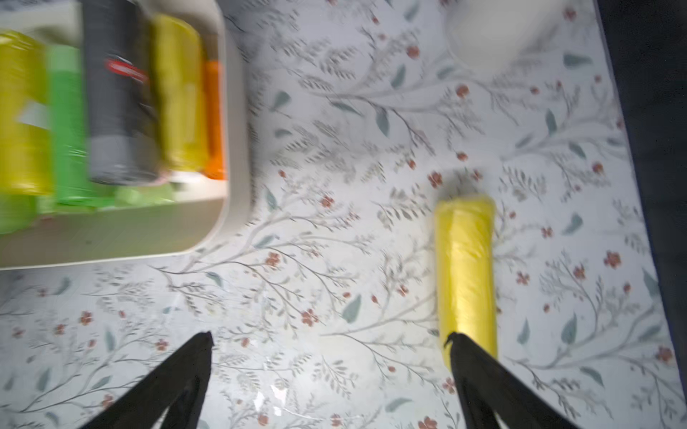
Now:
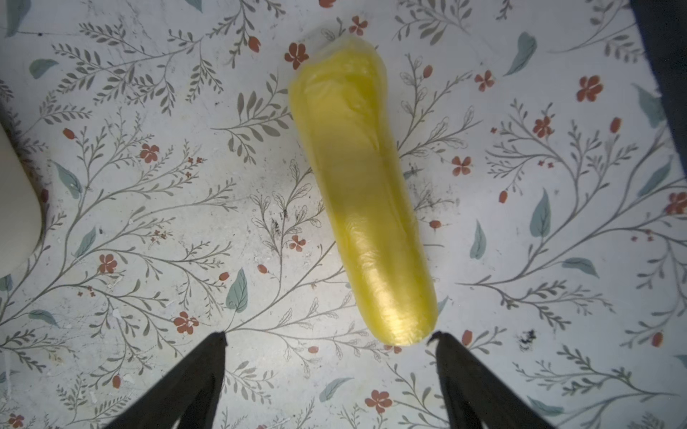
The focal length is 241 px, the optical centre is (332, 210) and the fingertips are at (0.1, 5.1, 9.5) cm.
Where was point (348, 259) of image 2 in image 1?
[445, 313]
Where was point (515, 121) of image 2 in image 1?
[562, 263]
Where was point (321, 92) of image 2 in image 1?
[464, 217]
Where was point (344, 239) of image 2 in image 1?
[450, 300]
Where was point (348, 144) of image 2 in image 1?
[470, 248]
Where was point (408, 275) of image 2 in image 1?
[487, 338]
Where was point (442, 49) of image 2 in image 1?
[525, 206]
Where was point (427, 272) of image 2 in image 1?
[496, 341]
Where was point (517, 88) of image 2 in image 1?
[567, 244]
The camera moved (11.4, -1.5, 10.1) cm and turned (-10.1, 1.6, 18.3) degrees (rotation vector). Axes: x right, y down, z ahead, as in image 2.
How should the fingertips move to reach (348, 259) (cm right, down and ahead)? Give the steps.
In image 1: (445, 313)
Lens distortion: small
Corrected for the turn = (445, 313) rotated by (10.1, -1.6, -18.3) degrees = (451, 229)
Parallax in x = 451 - 348 = 103 px
Pixels from centre = 451 - 332 = 119 px
Depth = (focal length * move right - pixels from centre * move ahead) / parallax = (241 * 11.4 - 119 * 10.1) / 103 = (2747.4 - 1201.9) / 103 = 1545.5 / 103 = 15.0 cm
Right of the camera: about 1.0 cm
Down from the camera: about 2.8 cm
Offset = (right, down, depth) - fingertips = (1.0, 2.8, 15.0) - (0.1, 5.1, 9.5) = (0.9, -2.3, 5.5) cm
Between the fingers? no
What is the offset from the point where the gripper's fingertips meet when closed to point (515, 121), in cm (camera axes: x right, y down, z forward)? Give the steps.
In image 1: (562, 263)
Lens distortion: small
Corrected for the turn = (562, 263) rotated by (10.1, -1.6, -18.3) degrees = (549, 148)
Parallax in x = 549 - 515 = 34 px
Pixels from centre = 549 - 332 = 217 px
Depth = (focal length * move right - pixels from centre * move ahead) / parallax = (241 * 11.4 - 217 * 10.1) / 34 = (2747.4 - 2191.7) / 34 = 555.7 / 34 = 16.3 cm
Right of the camera: about 12.4 cm
Down from the camera: about -5.6 cm
Offset = (right, down, depth) - fingertips = (12.4, -5.6, 16.3) - (0.1, 5.1, 9.5) = (12.3, -10.7, 6.8) cm
Between the fingers? no
